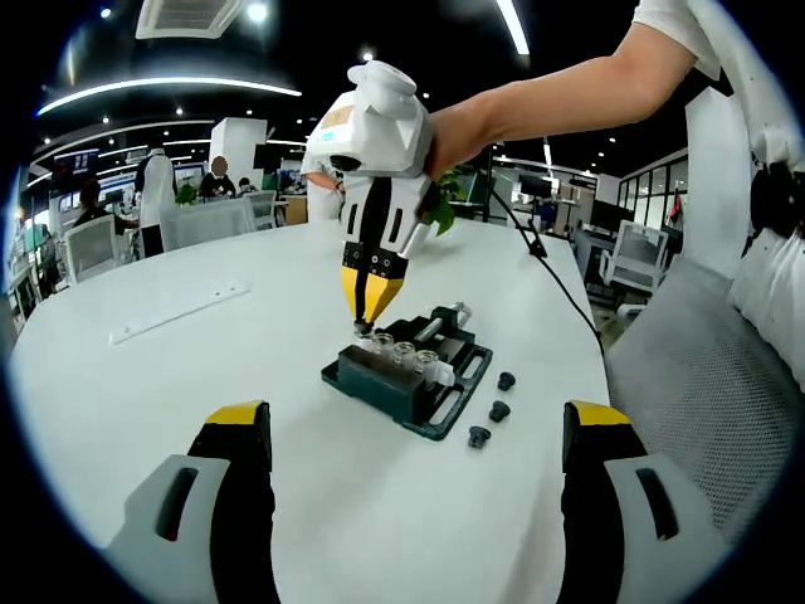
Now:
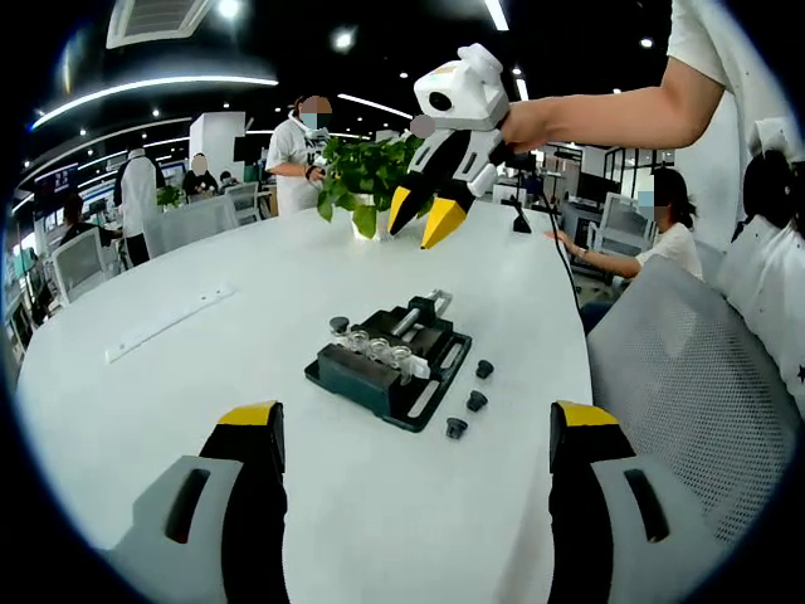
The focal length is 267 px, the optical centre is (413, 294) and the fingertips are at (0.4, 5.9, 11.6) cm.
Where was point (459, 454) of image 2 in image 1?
[480, 462]
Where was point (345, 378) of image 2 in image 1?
[366, 380]
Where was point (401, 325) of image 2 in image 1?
[424, 333]
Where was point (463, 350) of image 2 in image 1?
[484, 362]
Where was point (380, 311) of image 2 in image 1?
[401, 320]
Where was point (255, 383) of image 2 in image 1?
[265, 379]
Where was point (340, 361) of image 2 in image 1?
[362, 363]
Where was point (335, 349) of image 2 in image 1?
[357, 350]
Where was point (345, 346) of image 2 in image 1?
[367, 348]
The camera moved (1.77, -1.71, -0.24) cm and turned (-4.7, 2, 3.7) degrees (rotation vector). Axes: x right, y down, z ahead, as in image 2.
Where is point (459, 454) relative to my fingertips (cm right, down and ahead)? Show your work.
Same point in image 1: (480, 462)
Lens distortion: too large to triangulate
Estimated depth ≈ 19.0 cm
Right of the camera ≈ 3.8 cm
Down from the camera ≈ 13.2 cm
Offset = (right, down, depth) - fingertips = (3.8, 13.2, 19.0) - (0.4, 5.9, 11.6) = (3.4, 7.3, 7.4) cm
Would the fingertips close on that exact spot? no
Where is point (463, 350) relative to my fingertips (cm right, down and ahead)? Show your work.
Same point in image 1: (484, 362)
Lens distortion: too large to triangulate
Estimated depth ≈ 30.4 cm
Right of the camera ≈ 5.8 cm
Down from the camera ≈ 6.6 cm
Offset = (right, down, depth) - fingertips = (5.8, 6.6, 30.4) - (0.4, 5.9, 11.6) = (5.4, 0.7, 18.8) cm
Would the fingertips close on that exact spot? no
